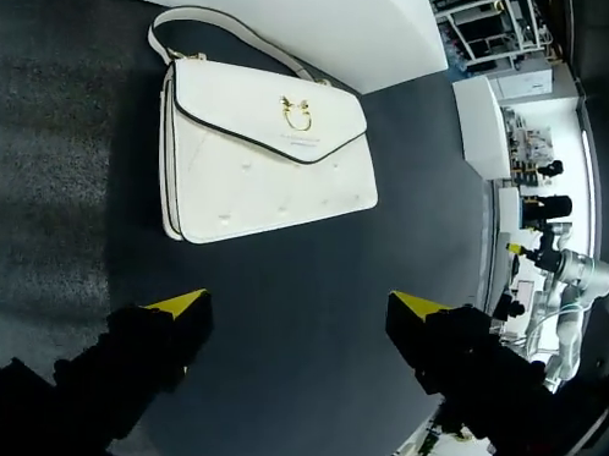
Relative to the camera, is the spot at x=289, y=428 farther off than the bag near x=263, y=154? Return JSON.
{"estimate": true}

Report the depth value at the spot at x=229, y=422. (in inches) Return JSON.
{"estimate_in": 9.0}

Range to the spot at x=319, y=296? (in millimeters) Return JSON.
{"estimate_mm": 306}

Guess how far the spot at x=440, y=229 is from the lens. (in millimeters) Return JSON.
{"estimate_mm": 563}

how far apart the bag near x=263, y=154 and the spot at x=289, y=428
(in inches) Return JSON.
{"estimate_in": 14.0}

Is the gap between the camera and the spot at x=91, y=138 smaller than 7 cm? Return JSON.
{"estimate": false}

